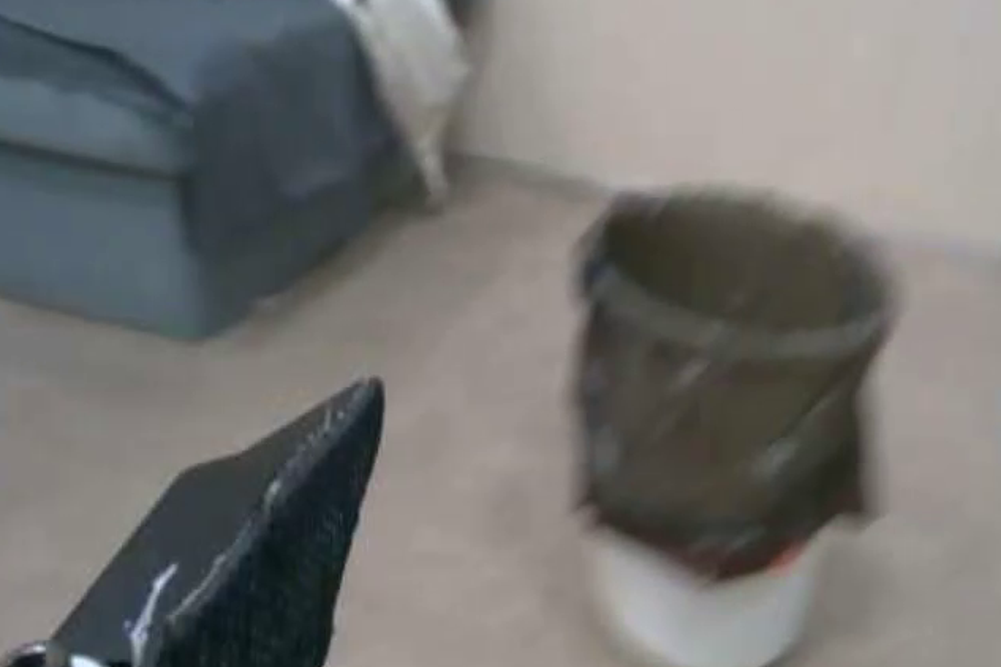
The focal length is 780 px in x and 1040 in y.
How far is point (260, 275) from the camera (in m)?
1.024
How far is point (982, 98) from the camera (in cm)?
142.5
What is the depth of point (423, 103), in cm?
125.4
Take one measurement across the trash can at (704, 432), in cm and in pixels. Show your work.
Physical span ≈ 22.4 cm
Opposite edges: (581, 430), (869, 437)
Span in pixels = sqrt((869 - 581)^2 + (437 - 430)^2) = 288 px
